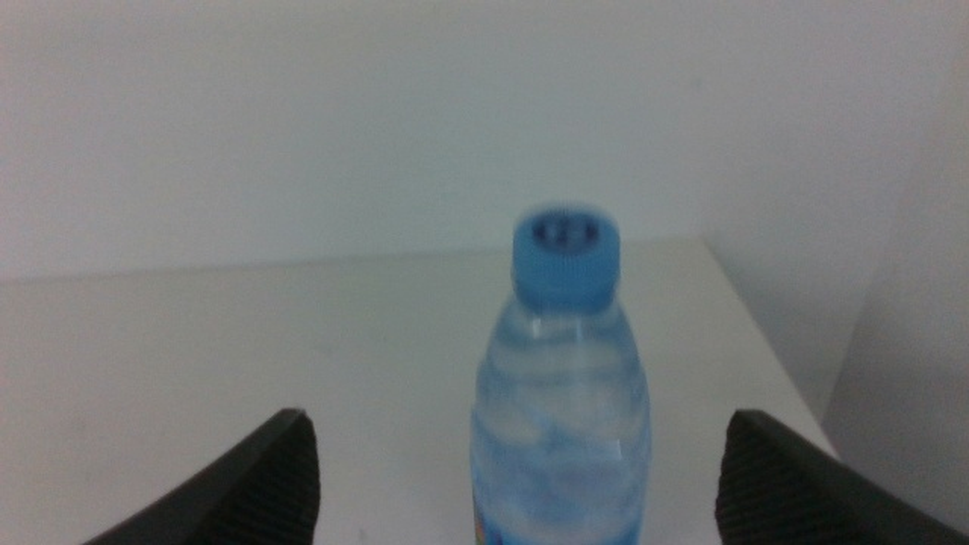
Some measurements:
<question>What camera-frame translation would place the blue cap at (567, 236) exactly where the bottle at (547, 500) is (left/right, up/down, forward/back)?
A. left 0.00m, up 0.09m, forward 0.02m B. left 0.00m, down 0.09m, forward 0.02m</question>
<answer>B</answer>
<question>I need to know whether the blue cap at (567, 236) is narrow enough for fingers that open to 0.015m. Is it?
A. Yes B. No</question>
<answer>B</answer>
